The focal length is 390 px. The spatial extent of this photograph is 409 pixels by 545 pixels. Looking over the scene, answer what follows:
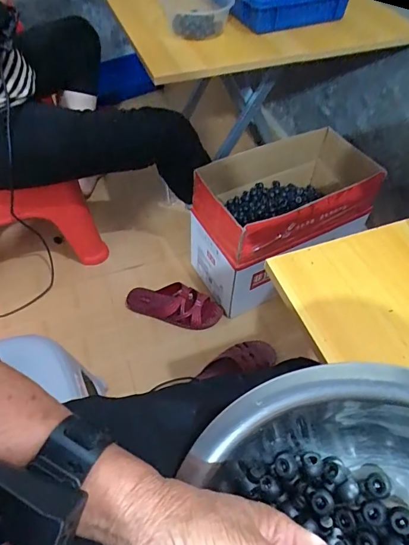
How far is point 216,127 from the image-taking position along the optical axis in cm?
150.9

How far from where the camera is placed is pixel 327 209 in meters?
0.817

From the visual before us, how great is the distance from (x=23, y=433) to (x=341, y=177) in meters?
0.928

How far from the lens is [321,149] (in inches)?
39.21

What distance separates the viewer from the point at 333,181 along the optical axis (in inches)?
39.60

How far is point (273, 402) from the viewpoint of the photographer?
0.281 metres

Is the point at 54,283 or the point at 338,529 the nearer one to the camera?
the point at 338,529

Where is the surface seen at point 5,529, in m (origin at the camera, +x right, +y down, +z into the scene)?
(-0.108, 0.140, 0.211)

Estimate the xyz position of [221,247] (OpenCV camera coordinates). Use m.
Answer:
(0.037, -0.054, 0.842)

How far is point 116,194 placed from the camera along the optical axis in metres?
1.237

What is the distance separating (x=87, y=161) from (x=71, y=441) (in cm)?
67.9

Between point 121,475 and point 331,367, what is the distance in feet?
0.514

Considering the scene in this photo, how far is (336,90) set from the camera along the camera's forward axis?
3.780ft

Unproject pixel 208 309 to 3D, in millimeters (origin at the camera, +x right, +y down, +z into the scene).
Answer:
(9, 90, 939)

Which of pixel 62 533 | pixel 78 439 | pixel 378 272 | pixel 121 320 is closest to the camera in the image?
pixel 62 533

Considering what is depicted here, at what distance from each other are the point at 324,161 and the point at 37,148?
701mm

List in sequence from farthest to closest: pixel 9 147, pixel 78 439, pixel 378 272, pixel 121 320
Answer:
pixel 121 320 → pixel 9 147 → pixel 378 272 → pixel 78 439

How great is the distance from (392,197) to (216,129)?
766 mm

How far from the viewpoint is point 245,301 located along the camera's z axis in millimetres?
925

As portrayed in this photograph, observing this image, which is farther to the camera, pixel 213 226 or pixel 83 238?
pixel 83 238

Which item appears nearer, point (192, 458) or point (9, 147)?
point (192, 458)

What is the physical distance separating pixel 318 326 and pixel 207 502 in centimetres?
20.7

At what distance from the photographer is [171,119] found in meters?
0.775
